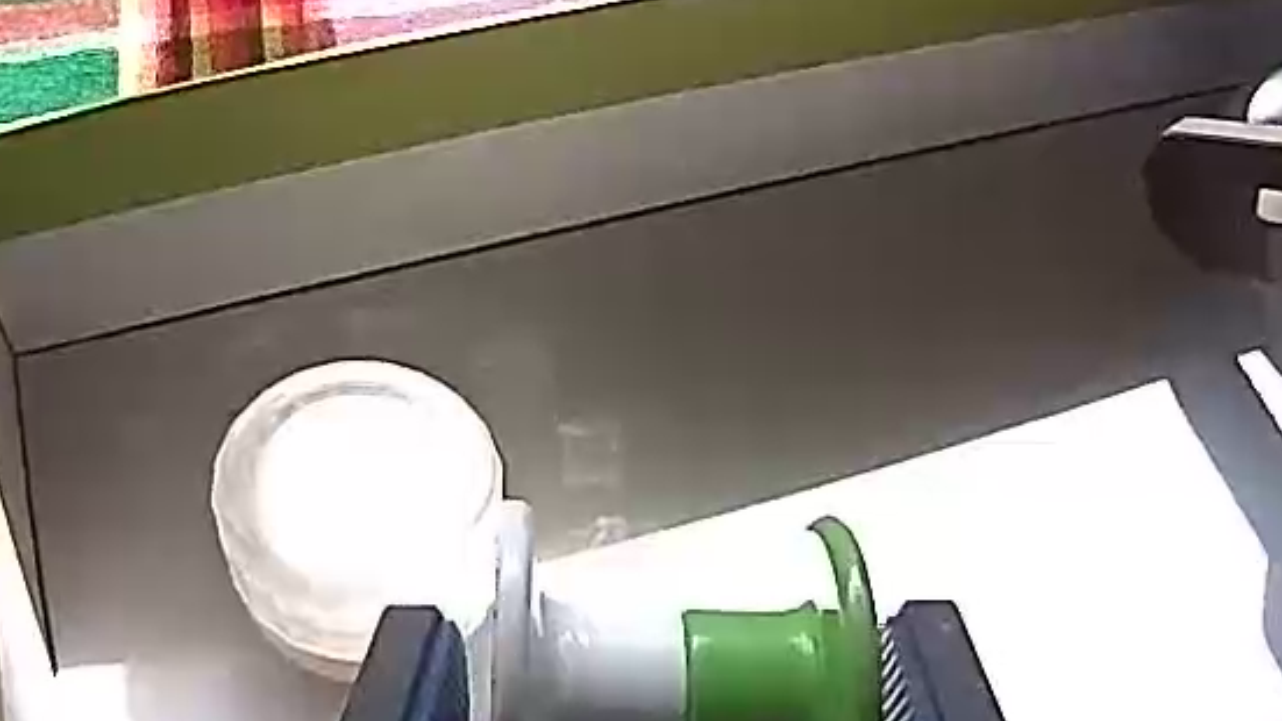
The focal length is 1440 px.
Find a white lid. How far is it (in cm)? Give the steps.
Position in the image: (359, 482)
Edge pixels: (232, 574), (488, 432)
Span in pixels = sqrt((488 - 232)^2 + (574 - 432)^2) = 293 px
True span ≈ 2.8 cm
Distance from the camera = focal length * true span / span in pixels = 1440 * 2.8 / 293 = 13.8 cm
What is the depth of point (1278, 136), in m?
0.153
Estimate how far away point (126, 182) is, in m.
0.141
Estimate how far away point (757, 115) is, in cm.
16.8
